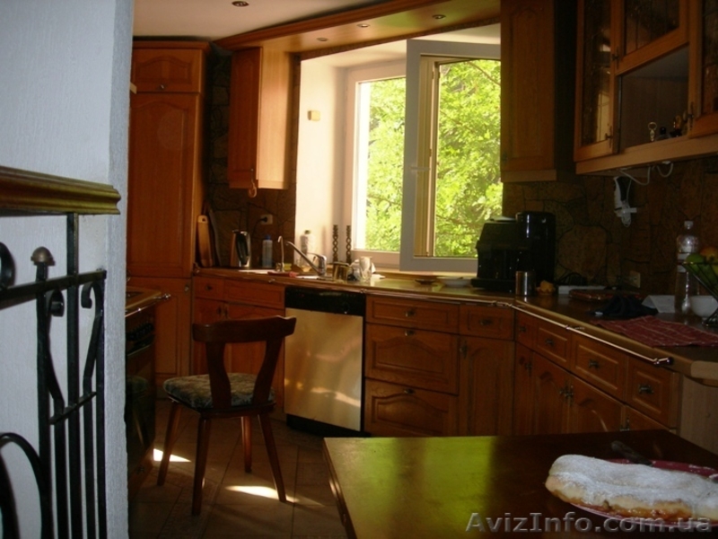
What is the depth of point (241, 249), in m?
5.38
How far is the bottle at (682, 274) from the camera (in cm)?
297.0
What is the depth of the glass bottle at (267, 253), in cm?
542.0
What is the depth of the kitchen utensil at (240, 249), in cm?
545.0
